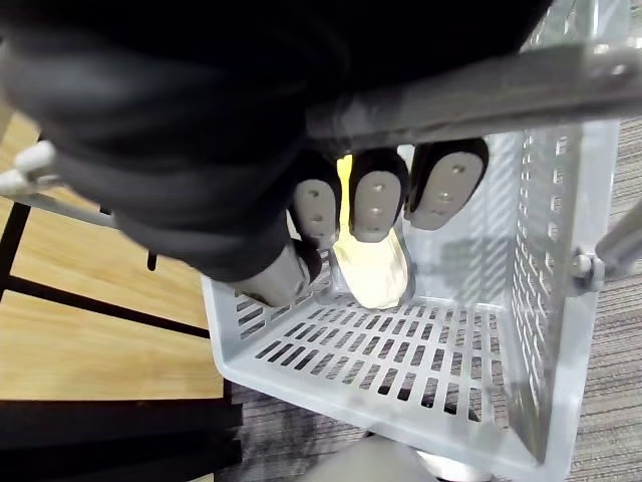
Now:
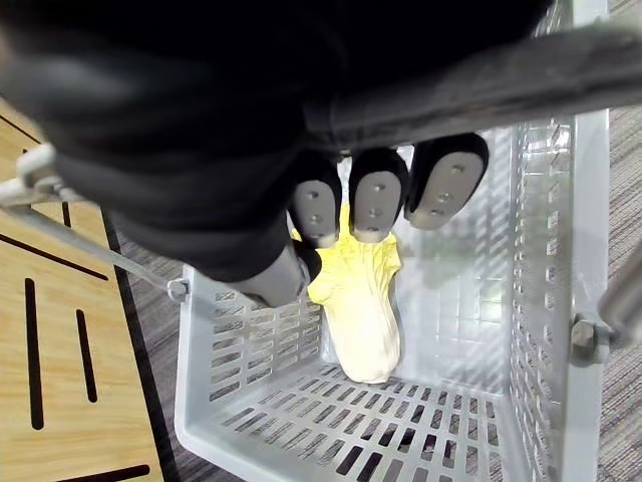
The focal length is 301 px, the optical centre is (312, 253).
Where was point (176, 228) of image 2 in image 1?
on the gripper
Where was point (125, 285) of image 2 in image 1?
hidden
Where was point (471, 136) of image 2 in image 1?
on the gripper
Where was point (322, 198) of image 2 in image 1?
on the gripper
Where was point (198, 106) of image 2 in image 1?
on the gripper
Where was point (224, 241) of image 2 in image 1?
on the gripper
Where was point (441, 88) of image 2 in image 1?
on the gripper
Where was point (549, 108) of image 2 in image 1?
on the gripper
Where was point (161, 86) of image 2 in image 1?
on the gripper
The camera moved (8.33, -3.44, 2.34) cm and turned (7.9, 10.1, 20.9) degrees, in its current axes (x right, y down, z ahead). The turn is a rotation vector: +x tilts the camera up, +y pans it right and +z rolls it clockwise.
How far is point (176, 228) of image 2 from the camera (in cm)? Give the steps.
Match in image 1: it moves with the camera, so can't triangulate
Estimated depth ≈ 6.2 cm
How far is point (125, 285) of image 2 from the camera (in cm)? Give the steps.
Match in image 1: hidden, so can't triangulate
Estimated depth ≈ 90.0 cm
